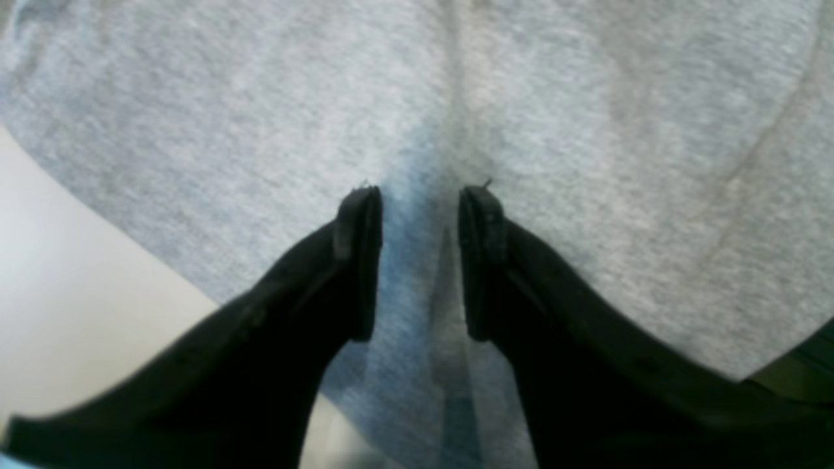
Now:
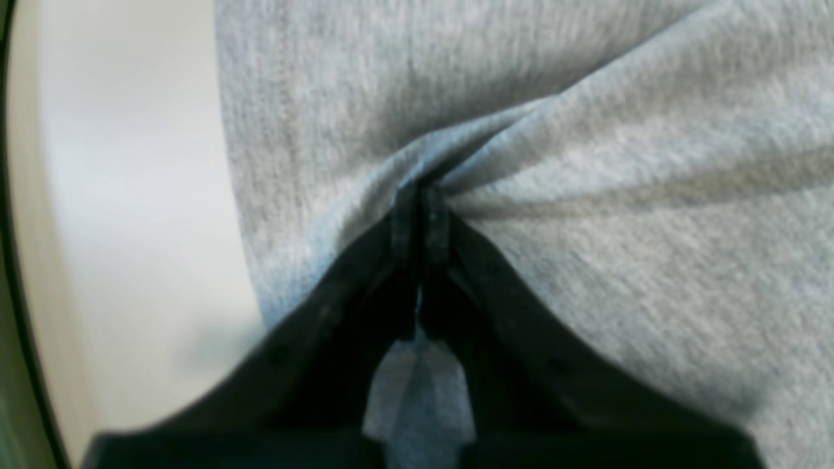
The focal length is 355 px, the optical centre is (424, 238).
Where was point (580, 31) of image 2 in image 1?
out of view
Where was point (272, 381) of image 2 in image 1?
on the gripper
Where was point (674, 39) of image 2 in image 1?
out of view
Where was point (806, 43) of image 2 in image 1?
out of view
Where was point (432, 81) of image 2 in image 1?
out of view
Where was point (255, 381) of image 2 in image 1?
on the gripper
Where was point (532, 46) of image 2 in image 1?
out of view
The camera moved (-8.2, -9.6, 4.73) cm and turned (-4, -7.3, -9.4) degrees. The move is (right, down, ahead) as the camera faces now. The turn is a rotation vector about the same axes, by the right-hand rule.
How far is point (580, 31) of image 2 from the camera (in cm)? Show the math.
Same point in image 1: out of view, so can't triangulate
Depth ≈ 10.8 cm
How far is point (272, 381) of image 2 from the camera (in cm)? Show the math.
Same point in image 1: it moves with the camera, so can't triangulate
Depth ≈ 5.8 cm
